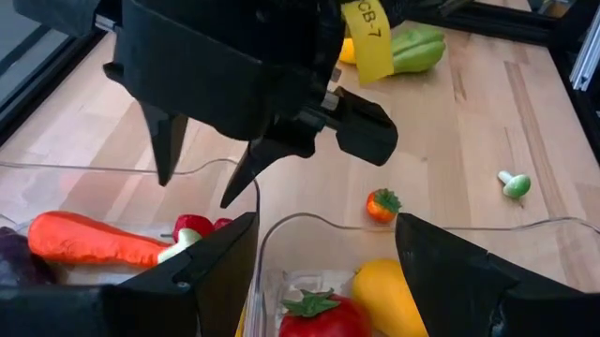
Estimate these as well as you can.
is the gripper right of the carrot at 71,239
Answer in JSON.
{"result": true}

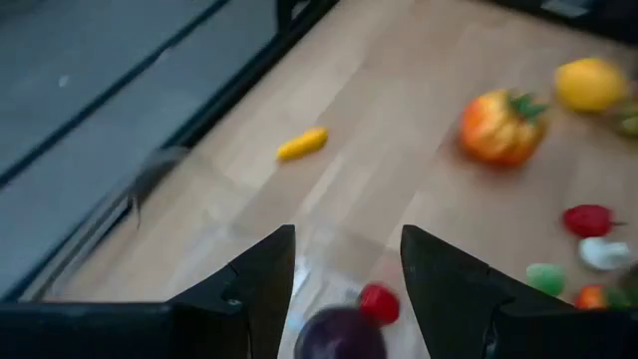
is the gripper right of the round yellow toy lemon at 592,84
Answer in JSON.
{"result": false}

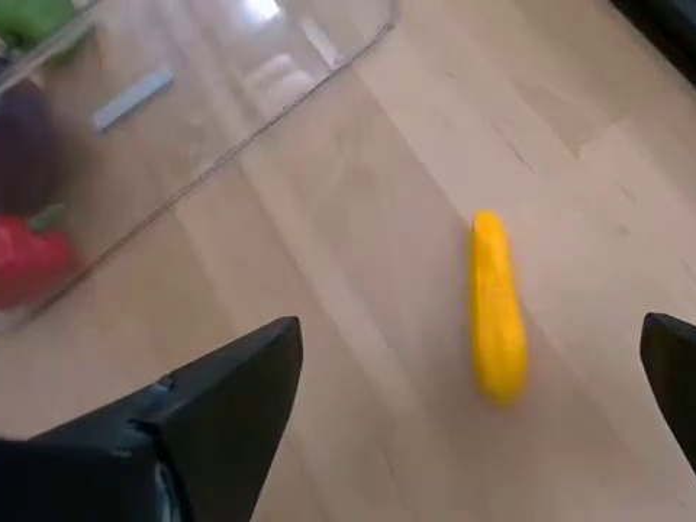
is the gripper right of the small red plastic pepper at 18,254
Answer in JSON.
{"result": true}

